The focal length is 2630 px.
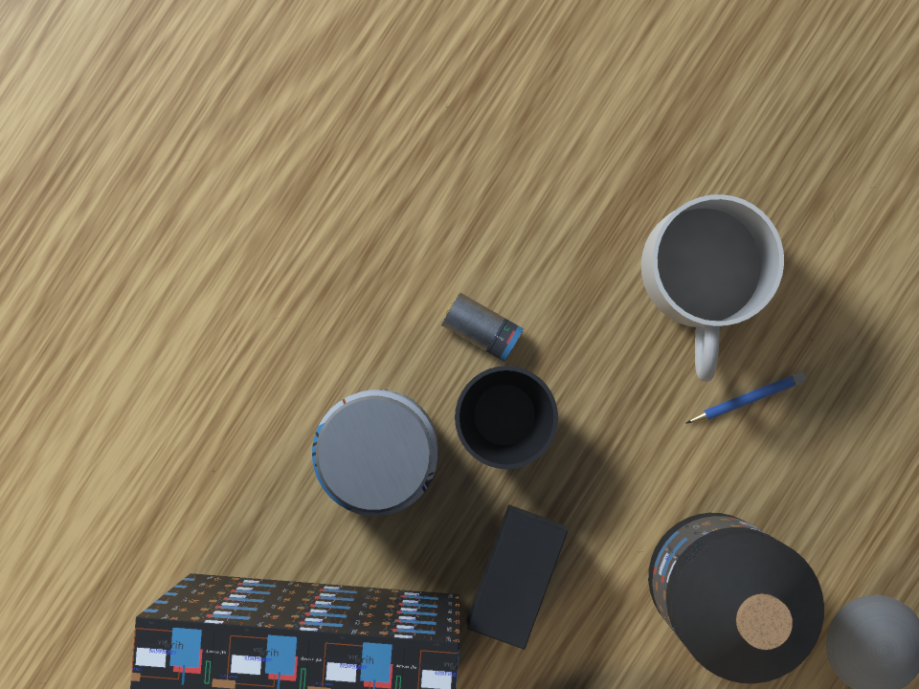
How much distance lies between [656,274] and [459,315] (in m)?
0.152

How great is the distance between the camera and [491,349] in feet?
5.820

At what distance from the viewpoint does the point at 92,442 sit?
1794mm

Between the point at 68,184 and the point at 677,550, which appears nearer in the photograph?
the point at 677,550

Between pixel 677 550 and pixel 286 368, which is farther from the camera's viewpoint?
pixel 286 368

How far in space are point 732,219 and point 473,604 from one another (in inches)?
12.40

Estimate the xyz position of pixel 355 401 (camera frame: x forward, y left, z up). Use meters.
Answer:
(1.694, 0.067, -0.037)

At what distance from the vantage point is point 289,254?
5.890 feet

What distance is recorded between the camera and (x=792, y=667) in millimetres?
1557

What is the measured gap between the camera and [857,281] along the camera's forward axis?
1.795 meters

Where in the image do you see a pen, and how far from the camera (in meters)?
[750, 397], 1.787 meters

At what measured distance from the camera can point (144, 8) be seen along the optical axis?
1.796 m

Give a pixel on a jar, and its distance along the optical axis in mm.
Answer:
(375,452), 1693 mm

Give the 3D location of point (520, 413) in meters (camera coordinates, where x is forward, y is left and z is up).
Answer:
(1.791, -0.041, -0.047)

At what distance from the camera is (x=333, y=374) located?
1.795m

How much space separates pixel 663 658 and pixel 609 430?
16.0 centimetres

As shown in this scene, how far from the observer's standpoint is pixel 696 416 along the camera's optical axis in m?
1.790

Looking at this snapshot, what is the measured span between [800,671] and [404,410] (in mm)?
338

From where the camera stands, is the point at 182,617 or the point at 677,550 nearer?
the point at 182,617
